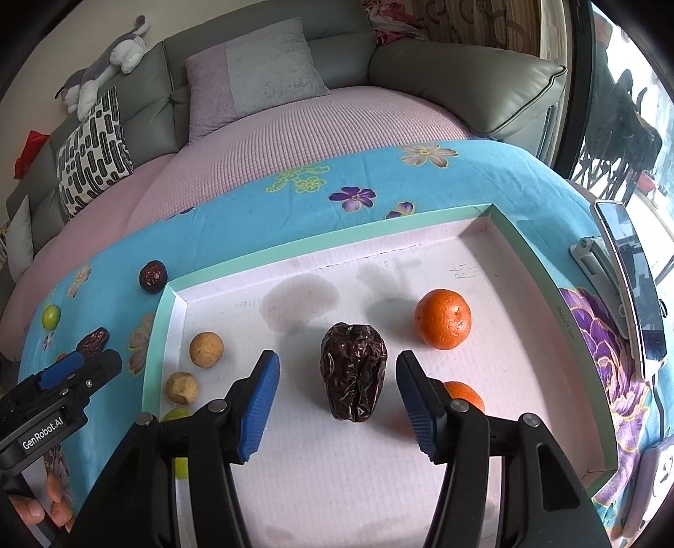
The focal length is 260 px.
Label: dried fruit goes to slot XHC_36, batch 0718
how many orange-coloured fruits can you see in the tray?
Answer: There are two orange fruits in the tray.
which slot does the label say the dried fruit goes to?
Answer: It goes to slot XHC_36.
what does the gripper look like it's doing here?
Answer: Picking up or placing dried fruit
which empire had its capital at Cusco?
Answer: The Inca Empire
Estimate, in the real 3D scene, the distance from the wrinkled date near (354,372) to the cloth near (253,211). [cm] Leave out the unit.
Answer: 22.0
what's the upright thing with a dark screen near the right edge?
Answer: A smartphone
